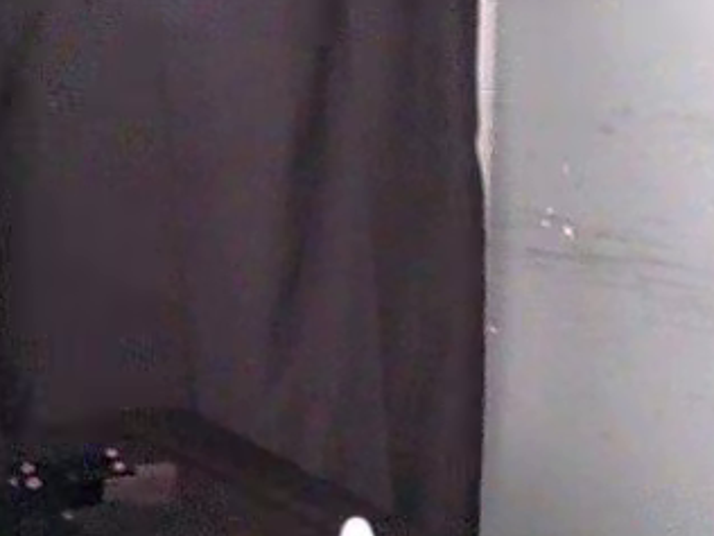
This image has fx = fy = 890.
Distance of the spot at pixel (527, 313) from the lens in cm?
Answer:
approximately 93.2 cm
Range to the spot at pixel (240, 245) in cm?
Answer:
approximately 89.9 cm
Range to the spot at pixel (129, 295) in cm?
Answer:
approximately 86.3 cm
